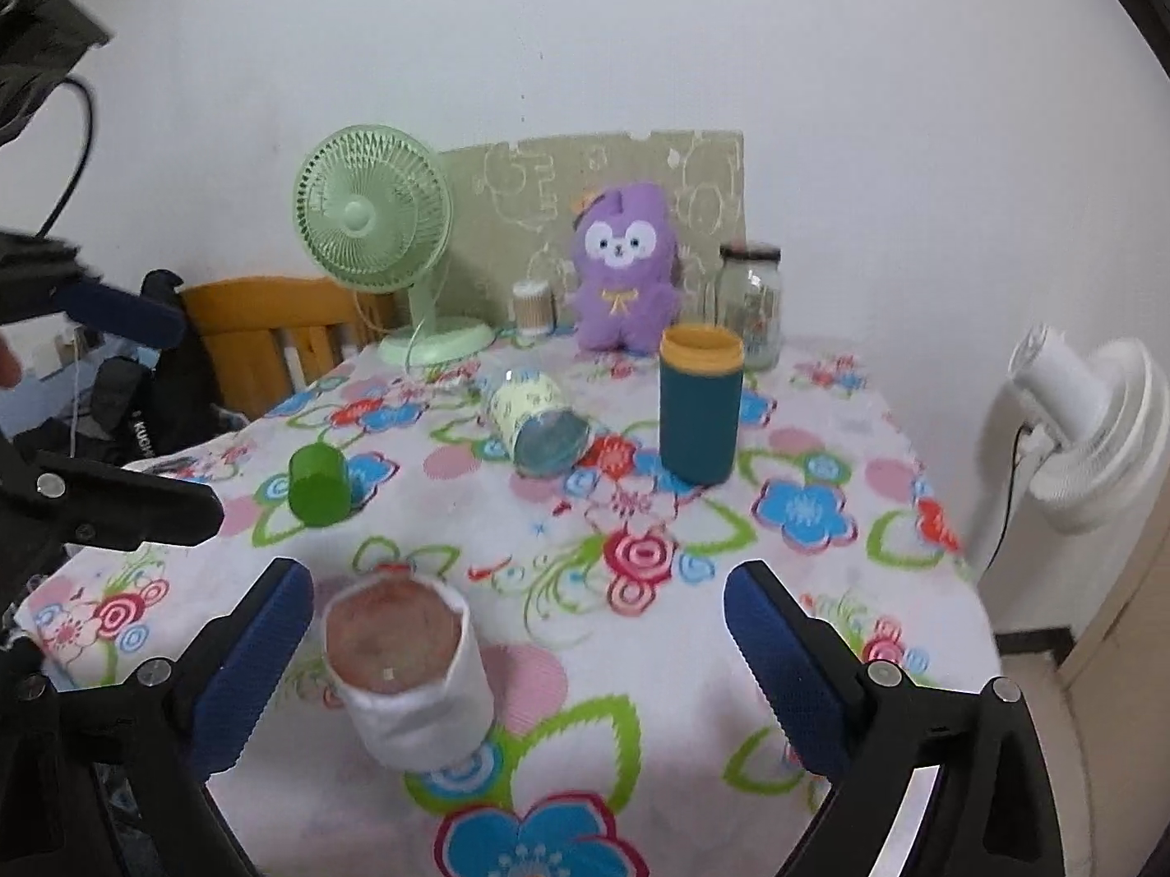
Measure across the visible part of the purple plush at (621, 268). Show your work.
Actual size ≈ 12.2 cm
Edges: (575, 268), (672, 268)
Size in pixels = 672 - 575 = 97 px
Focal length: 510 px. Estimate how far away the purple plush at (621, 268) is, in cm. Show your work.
Distance = focal length · actual size / size in pixels = 510 · 12.2 / 97 = 64.1 cm
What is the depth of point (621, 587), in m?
0.280
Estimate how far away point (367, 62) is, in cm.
64.2
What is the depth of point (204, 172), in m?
0.843
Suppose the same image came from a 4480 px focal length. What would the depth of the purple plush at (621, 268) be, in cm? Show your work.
Distance = focal length · actual size / size in pixels = 4480 · 12.2 / 97 = 563.5 cm
